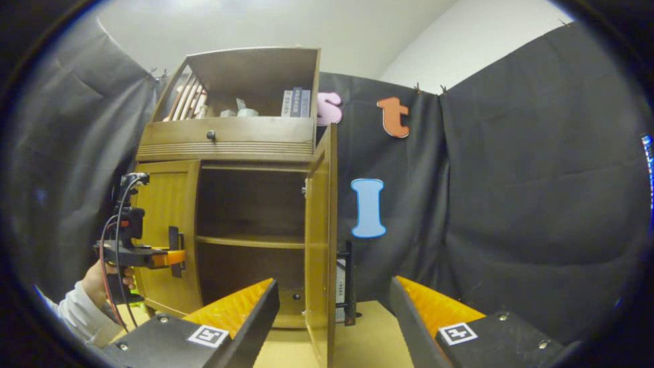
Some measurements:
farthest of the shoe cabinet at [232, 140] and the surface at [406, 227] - The surface at [406, 227].
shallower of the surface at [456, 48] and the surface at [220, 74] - The surface at [220, 74].
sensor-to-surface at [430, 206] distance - 76.8 centimetres.
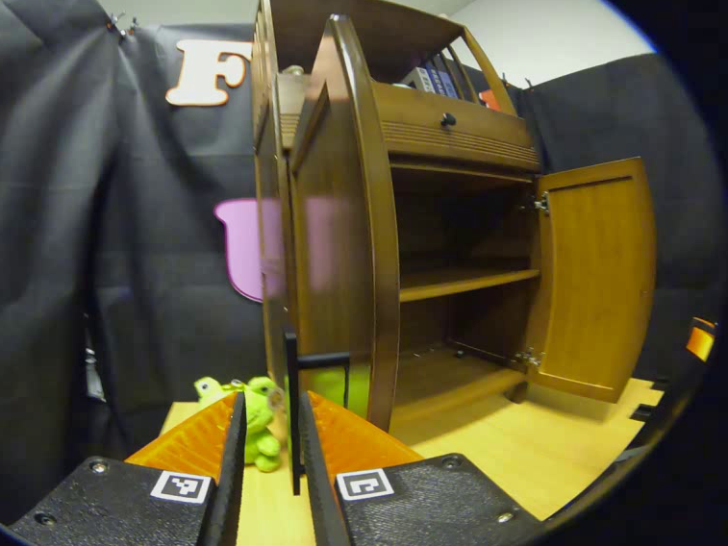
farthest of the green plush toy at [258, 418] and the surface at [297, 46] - The surface at [297, 46].
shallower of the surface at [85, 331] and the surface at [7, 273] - The surface at [7, 273].
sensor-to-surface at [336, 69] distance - 18.7 centimetres.
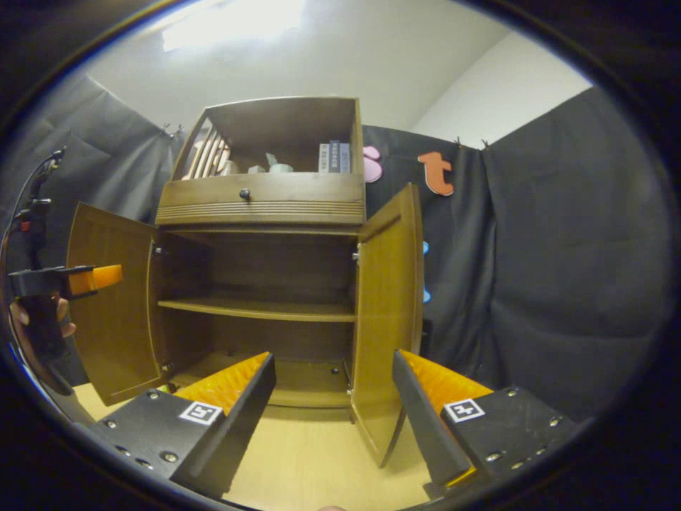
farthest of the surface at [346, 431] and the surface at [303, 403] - The surface at [303, 403].
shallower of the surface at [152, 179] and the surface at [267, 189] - The surface at [267, 189].
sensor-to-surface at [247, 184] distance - 43.8 centimetres.
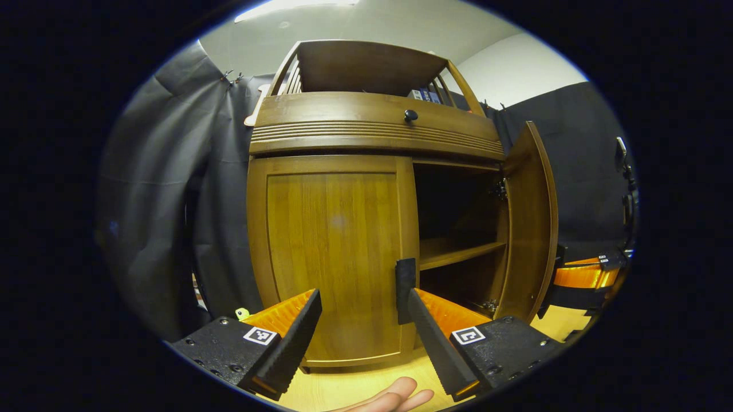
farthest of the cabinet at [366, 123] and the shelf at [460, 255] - The shelf.
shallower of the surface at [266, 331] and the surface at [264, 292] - The surface at [266, 331].
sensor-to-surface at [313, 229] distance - 25.7 centimetres.
